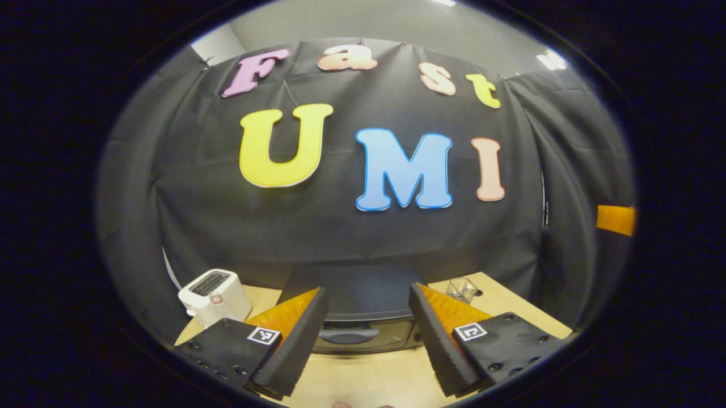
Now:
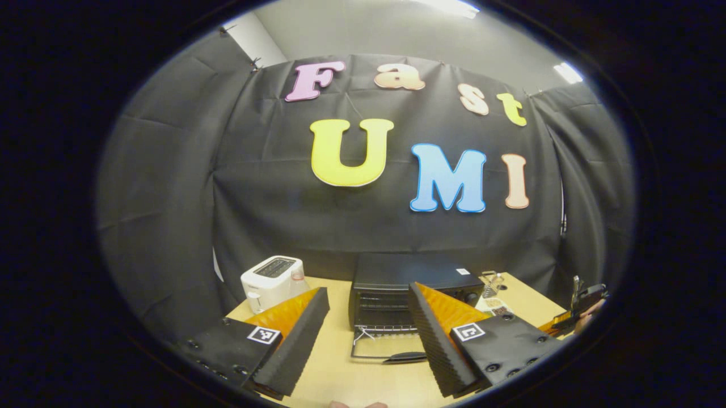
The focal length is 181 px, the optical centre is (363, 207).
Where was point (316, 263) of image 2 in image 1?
[256, 275]
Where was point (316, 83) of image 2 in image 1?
[255, 74]
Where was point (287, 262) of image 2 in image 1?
[223, 276]
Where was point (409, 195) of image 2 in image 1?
[355, 192]
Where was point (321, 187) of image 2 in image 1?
[253, 189]
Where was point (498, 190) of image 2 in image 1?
[468, 181]
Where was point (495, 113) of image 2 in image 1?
[463, 93]
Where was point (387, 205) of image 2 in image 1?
[329, 206]
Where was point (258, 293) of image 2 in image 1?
[194, 311]
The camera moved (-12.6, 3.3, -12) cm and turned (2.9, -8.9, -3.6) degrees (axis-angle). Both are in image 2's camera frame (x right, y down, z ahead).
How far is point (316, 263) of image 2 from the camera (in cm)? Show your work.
Match in image 1: (256, 275)
Lens distortion: too large to triangulate
Depth ≈ 76.5 cm
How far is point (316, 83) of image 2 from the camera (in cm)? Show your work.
Match in image 1: (255, 74)
Lens distortion: too large to triangulate
Depth ≈ 73.9 cm
